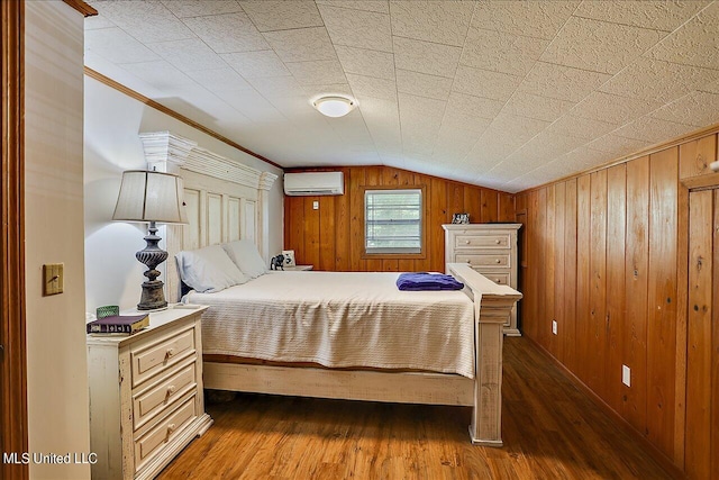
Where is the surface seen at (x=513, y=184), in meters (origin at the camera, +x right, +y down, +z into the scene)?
(1.73, -0.62, 4.01)

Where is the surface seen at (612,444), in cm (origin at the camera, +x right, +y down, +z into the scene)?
(145, 117, 204)

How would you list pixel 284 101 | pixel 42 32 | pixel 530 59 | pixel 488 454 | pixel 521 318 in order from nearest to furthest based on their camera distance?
pixel 42 32 → pixel 530 59 → pixel 488 454 → pixel 284 101 → pixel 521 318

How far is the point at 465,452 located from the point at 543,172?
7.70ft

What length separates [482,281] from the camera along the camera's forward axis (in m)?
2.36

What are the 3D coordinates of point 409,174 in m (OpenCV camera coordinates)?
(0.67, -0.87, 4.80)

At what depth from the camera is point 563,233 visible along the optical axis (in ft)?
10.5

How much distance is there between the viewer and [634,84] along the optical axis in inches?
54.7

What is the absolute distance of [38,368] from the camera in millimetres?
1172

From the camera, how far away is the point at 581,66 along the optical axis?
1.37 m

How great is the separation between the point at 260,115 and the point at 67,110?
1563 mm

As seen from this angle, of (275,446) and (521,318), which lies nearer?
(275,446)

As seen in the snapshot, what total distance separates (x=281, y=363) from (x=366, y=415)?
0.68 meters

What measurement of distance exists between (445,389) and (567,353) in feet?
5.12

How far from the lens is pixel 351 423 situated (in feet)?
7.56

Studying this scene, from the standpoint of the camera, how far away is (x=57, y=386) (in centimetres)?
124

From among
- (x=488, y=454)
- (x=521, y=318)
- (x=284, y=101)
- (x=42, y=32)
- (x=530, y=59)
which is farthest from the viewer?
(x=521, y=318)

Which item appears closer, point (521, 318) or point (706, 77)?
point (706, 77)

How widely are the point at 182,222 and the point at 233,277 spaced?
787 mm

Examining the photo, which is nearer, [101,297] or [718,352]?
[718,352]

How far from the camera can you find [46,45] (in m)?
1.18

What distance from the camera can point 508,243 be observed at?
425 cm

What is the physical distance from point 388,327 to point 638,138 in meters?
1.70
